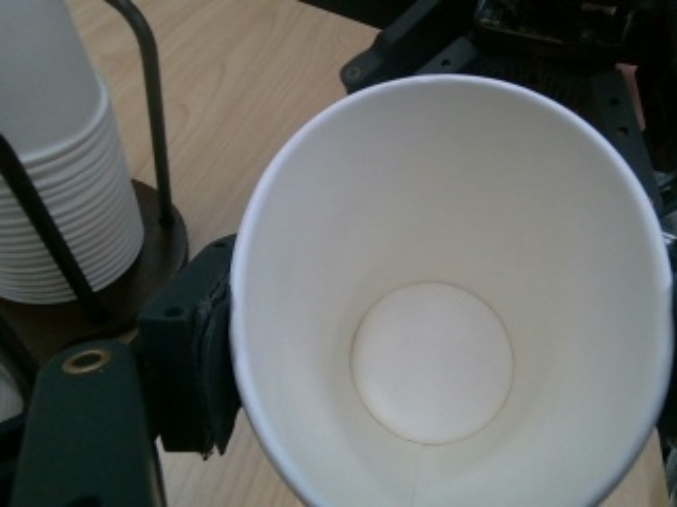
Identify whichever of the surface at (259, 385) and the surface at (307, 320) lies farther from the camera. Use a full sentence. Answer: Depth comparison of the surface at (259, 385) and the surface at (307, 320): the farther is the surface at (307, 320).
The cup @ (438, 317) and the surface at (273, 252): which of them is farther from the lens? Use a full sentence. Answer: Between the cup @ (438, 317) and the surface at (273, 252), the one lying at greater depth is the cup @ (438, 317).
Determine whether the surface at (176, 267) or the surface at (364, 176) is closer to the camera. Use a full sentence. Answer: Between the surface at (176, 267) and the surface at (364, 176), the one closer to the camera is the surface at (364, 176).
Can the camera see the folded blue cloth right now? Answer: No.
